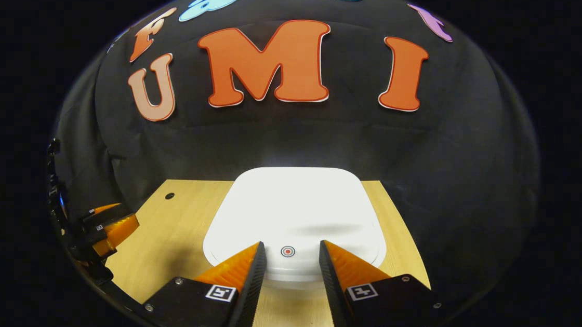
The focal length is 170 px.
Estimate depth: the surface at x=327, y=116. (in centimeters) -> Around 43.0 centimeters.
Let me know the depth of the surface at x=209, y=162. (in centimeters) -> Somewhere near 57.7 centimeters.
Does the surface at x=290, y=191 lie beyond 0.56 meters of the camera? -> No
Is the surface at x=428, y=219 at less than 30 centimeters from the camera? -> No
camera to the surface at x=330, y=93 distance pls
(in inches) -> I'd estimate 15.1 inches.
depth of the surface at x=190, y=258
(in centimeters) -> It's about 36.1 centimeters away.
